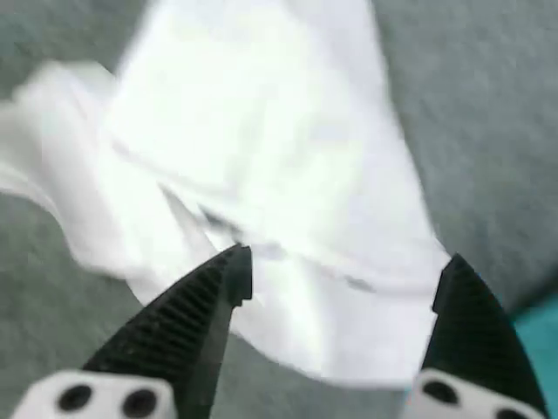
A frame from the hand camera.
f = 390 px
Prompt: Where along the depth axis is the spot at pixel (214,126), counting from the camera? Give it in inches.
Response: 8.4 inches

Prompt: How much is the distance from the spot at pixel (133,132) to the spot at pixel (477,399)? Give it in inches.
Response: 7.6 inches

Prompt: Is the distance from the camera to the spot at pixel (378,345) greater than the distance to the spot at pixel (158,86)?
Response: yes

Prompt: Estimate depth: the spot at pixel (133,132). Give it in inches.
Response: 8.3 inches

